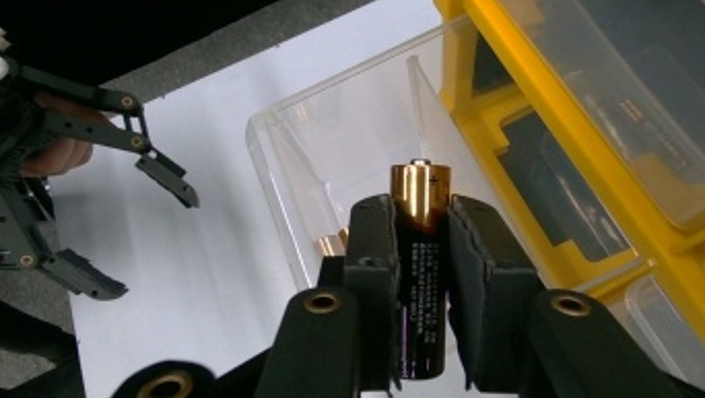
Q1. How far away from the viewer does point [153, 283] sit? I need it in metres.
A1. 0.390 metres.

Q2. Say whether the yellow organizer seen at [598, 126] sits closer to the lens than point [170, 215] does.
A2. Yes.

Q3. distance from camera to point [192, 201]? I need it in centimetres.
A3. 26.5 centimetres.

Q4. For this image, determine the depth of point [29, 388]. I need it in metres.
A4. 0.498 metres.

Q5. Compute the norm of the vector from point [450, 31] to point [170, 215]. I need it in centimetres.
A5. 31.3 centimetres.

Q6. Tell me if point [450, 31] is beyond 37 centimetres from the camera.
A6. No.

